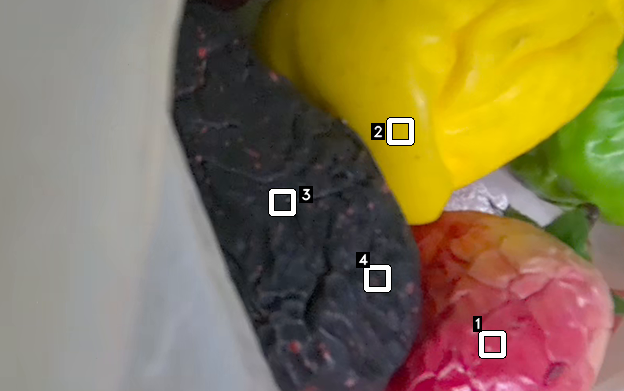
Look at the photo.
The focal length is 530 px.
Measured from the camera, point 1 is 5 inches away.
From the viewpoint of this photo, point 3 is 4 inches away.
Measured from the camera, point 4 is 4 inches away.
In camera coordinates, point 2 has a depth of 4 inches.
